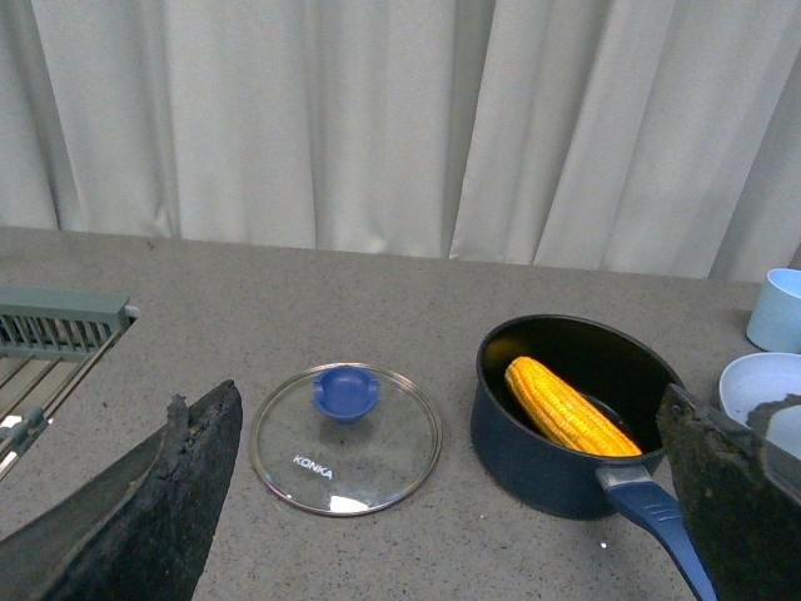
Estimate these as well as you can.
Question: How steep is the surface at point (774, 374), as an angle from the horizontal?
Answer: 38 deg.

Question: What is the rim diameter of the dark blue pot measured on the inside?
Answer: 16 cm.

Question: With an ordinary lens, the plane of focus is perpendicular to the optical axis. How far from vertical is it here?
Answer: 33 deg.

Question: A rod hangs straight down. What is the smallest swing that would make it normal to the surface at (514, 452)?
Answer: 83 deg.

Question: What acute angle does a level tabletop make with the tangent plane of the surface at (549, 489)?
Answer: 84 deg.

